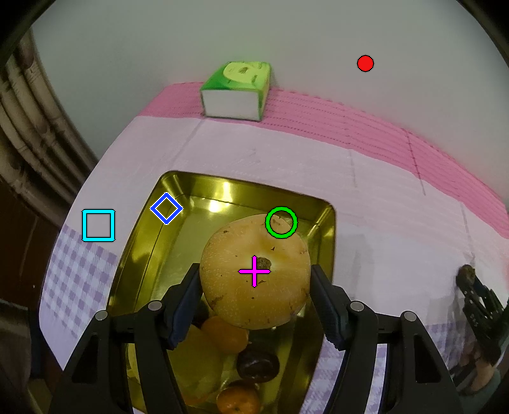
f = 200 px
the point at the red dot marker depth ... 230 mm.
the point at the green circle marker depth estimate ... 105 mm.
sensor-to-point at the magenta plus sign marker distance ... 89 mm.
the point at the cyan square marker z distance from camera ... 197 mm.
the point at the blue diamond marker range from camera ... 198 mm.
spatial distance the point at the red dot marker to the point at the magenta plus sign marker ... 386 mm.
